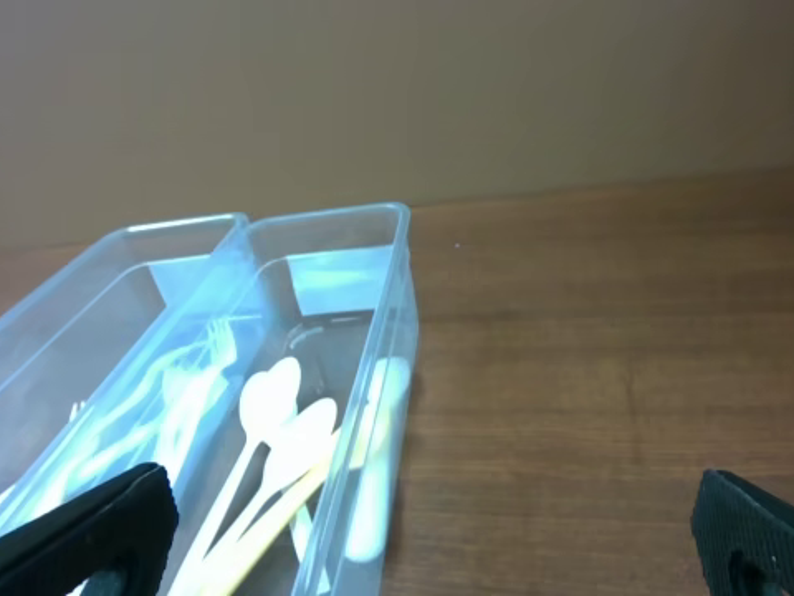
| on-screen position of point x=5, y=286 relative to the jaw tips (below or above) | above |
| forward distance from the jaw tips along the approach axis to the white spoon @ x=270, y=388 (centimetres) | 24.3 |
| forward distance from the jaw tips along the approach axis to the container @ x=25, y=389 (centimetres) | 23.4 |
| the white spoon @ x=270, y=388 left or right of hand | left |
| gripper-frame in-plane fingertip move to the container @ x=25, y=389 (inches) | left by 11.2 and down by 5.5 |
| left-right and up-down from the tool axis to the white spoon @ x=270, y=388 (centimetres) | left by 11.6 and down by 14.4 |
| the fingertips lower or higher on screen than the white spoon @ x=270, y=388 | lower |
